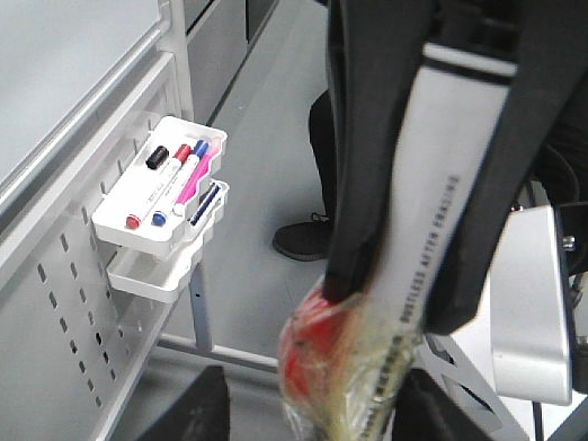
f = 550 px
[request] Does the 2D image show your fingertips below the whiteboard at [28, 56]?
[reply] Yes.
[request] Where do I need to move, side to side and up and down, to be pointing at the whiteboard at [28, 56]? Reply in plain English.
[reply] Roughly 20.9 cm left and 5.8 cm up.
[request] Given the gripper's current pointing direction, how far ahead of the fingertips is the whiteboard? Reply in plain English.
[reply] About 35.0 cm.
